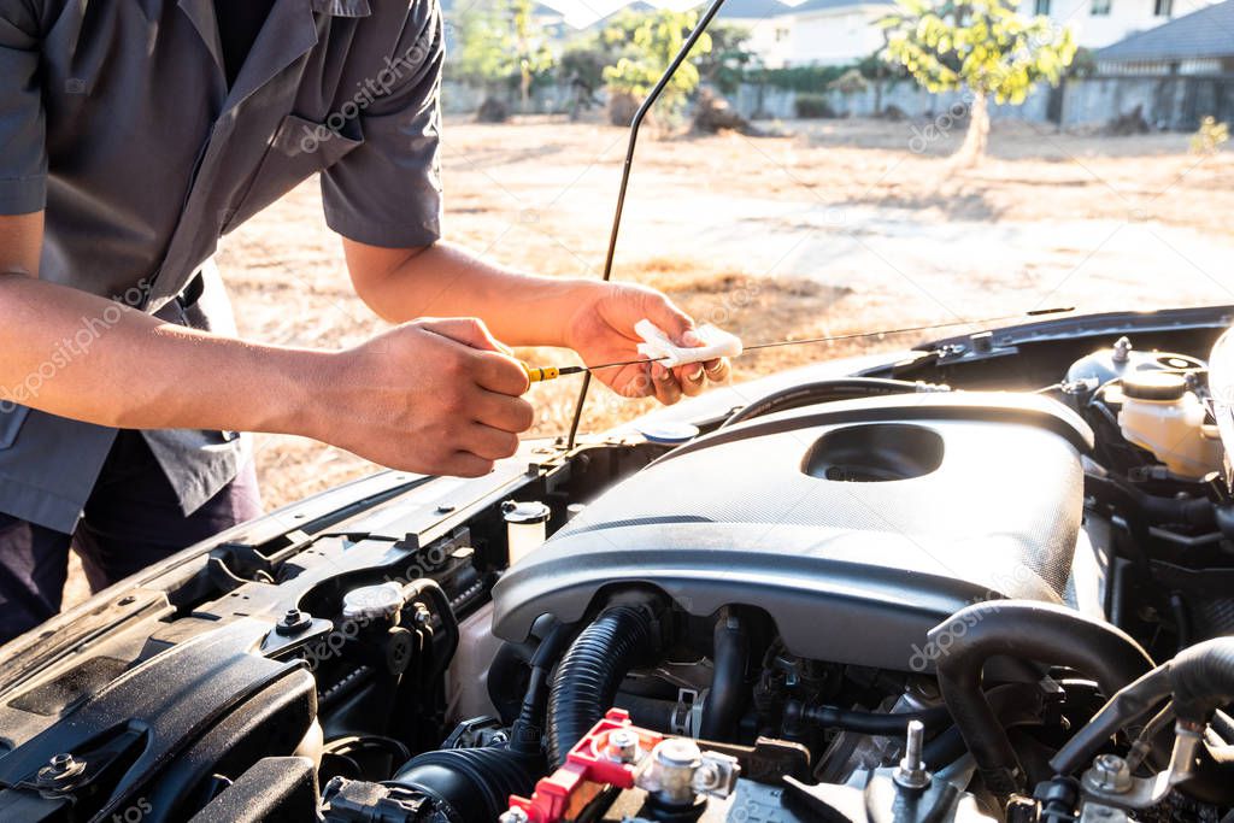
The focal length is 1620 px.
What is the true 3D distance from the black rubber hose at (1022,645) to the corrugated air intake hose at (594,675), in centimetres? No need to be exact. 31 cm.
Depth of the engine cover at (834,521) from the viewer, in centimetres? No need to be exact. 123 cm.
